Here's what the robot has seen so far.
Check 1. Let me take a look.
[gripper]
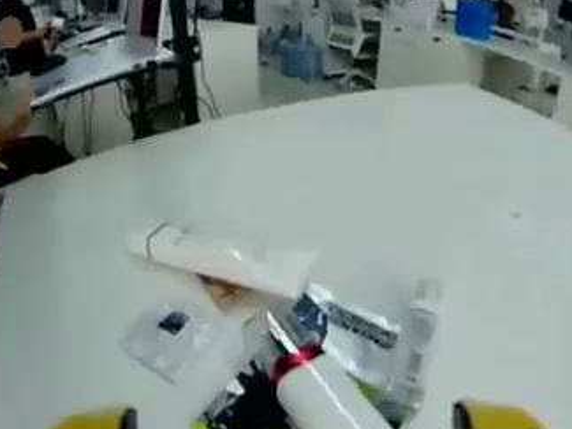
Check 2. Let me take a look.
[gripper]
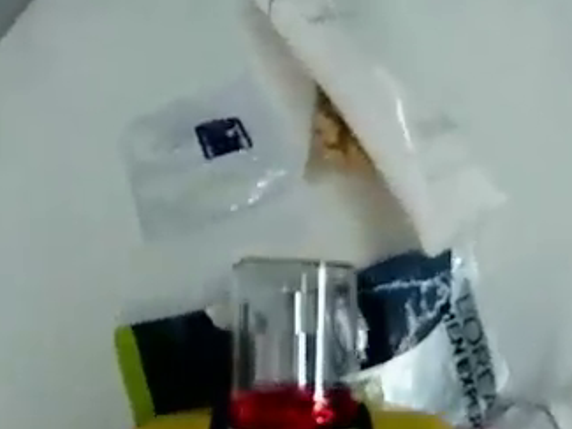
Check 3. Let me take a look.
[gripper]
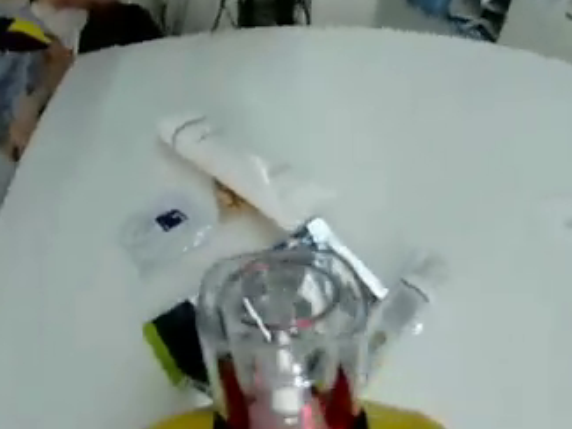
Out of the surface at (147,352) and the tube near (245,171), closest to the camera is the surface at (147,352).
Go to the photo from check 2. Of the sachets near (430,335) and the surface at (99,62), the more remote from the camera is the surface at (99,62).
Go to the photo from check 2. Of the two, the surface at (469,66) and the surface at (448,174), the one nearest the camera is the surface at (448,174).
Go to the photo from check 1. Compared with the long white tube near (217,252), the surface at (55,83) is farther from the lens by 23.0 centimeters.
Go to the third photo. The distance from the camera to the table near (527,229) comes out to 30.3 centimeters.
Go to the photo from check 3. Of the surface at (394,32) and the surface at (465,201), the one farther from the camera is the surface at (394,32).
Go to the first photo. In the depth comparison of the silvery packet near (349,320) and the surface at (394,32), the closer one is the silvery packet near (349,320).
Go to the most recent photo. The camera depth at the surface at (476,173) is 35.1 centimeters.
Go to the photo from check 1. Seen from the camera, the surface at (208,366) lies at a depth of 24.9 centimeters.
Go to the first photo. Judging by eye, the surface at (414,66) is 252.8 centimeters from the camera.
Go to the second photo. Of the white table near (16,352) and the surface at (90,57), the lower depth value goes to the white table near (16,352).
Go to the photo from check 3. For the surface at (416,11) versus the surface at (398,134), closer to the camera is the surface at (398,134).
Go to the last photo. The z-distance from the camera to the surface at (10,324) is 22.3 centimeters.
